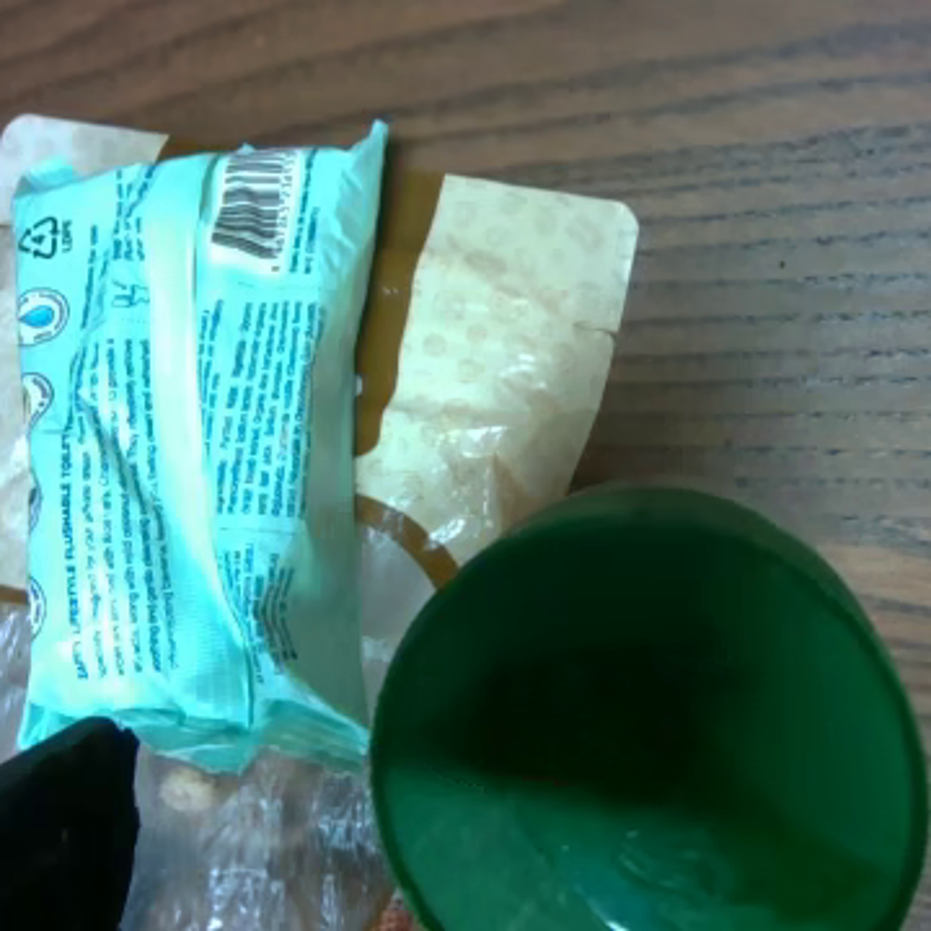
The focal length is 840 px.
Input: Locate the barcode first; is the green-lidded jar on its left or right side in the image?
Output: right
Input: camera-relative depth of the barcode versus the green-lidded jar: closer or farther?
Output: farther
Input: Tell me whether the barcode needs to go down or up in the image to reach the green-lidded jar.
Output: down
